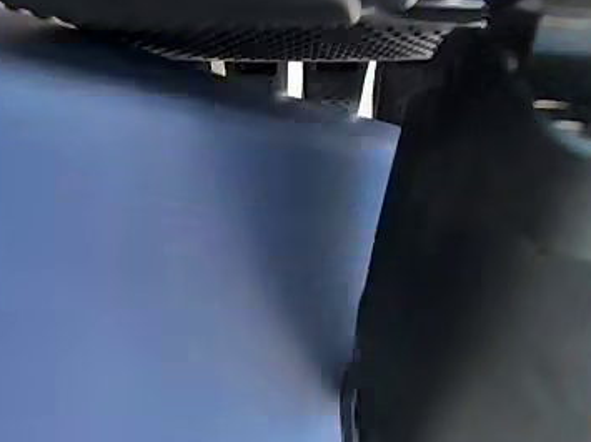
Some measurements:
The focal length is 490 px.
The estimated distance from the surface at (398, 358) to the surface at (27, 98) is 55 mm.
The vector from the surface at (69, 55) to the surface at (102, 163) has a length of 16 mm.
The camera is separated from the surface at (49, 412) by 74 mm.
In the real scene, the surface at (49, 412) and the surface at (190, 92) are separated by 51 mm, point to point.
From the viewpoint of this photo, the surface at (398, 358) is 61 mm away.
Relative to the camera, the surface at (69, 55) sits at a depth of 67 mm.
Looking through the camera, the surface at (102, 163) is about 65 mm away.
